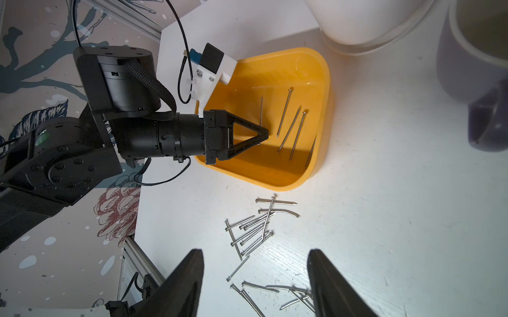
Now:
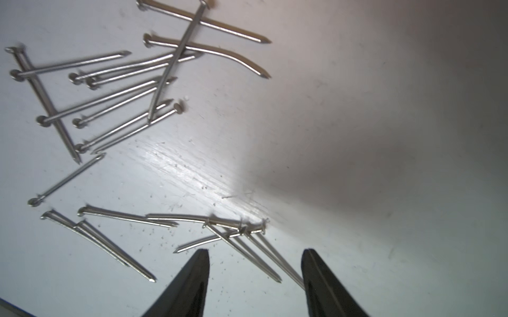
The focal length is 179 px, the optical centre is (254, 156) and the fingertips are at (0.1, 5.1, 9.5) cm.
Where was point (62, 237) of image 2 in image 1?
[236, 298]
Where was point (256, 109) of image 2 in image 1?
[298, 229]
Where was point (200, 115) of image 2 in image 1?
[279, 235]
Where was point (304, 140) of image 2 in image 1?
[322, 241]
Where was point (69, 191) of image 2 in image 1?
[238, 274]
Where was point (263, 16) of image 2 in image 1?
[292, 196]
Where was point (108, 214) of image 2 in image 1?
[251, 285]
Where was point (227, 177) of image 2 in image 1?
[295, 263]
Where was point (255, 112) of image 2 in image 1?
[298, 231]
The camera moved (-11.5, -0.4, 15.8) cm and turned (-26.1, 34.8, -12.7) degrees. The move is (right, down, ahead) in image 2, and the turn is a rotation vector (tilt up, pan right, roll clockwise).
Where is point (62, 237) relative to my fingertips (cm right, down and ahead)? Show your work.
In image 1: (236, 298)
Lens distortion: small, but non-square pixels can throw off triangulation
Depth by eye ≈ 14.6 cm
Right of the camera ≈ -15.8 cm
Down from the camera ≈ 6.2 cm
Offset = (right, down, depth) - fingertips = (-15.8, 6.2, 14.6) - (0.1, 5.1, 9.5) = (-15.9, 1.1, 5.1) cm
Between the fingers? no
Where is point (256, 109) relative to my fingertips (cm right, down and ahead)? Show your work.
In image 1: (298, 229)
Lens distortion: small
Without the rotation = (298, 229) rotated by (26.1, -34.8, 12.7) degrees = (177, 139)
Disparity in x = 177 - 256 = -79 px
Pixels from centre = 177 - 254 = -77 px
Depth = (focal length * move right - pixels from centre * move ahead) / disparity = (179 * (-11.5) - (-77) * 15.8) / (-79) = (-2058.5 - (-1216.6)) / (-79) = -841.9 / (-79) = 10.7 cm
Right of the camera ≈ 0.1 cm
Down from the camera ≈ -2.6 cm
Offset = (right, down, depth) - fingertips = (0.1, -2.6, 10.7) - (0.1, 5.1, 9.5) = (0.0, -7.7, 1.2) cm
Between the fingers? no
